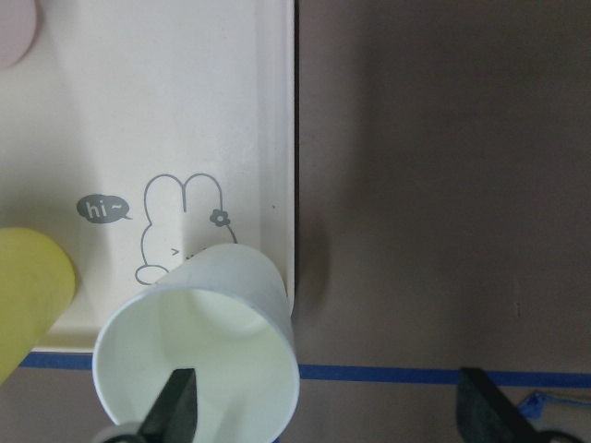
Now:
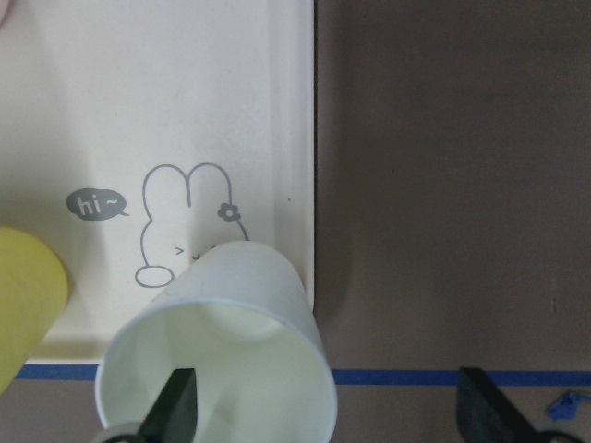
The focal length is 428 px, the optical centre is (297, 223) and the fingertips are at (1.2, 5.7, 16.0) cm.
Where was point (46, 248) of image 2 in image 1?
[57, 247]
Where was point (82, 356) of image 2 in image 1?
[84, 346]
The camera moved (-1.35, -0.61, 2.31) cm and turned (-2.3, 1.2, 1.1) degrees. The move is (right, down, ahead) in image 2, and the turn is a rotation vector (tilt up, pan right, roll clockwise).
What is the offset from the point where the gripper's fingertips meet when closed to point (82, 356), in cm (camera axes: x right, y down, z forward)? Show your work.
In image 1: (84, 346)
Lens distortion: small
Without the rotation = (84, 346) rotated by (2.3, -1.2, -1.1) degrees = (77, 333)
Shift in y = 333 - 356 = -23 px
Pixels from centre = 333 - 223 = 110 px
Depth = (focal length * move down - pixels from centre * move ahead) / shift = (428 * (-0.61) - 110 * 2.31) / (-23) = (-261.08 - 254.1) / (-23) = -515.18 / (-23) = 22.4 cm
Right of the camera = (x - centre x) * depth / focal length = (82 - 297) * 22.4 / 428 = -11.3 cm
Down from the camera = (y - centre y) * depth / focal length = (356 - 223) * 22.4 / 428 = 7.0 cm
From the fingertips = (right, down, depth) - fingertips = (-11.3, 7.0, 22.4) - (1.2, 5.7, 16.0) = (-12.5, 1.3, 6.4) cm
Between the fingers? no
